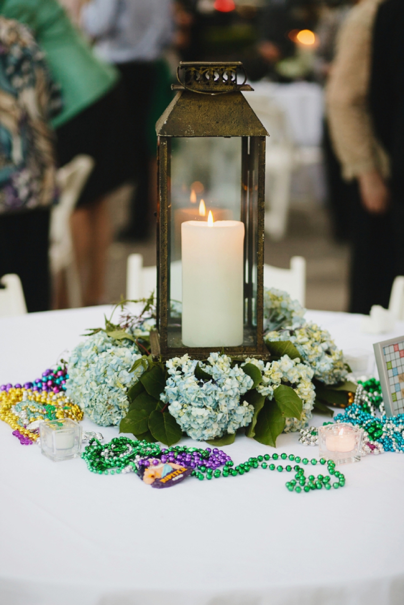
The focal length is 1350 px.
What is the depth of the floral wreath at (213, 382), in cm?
176.9
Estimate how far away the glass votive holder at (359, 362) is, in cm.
204.5
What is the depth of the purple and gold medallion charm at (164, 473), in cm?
166.6
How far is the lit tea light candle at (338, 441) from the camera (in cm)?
172.6
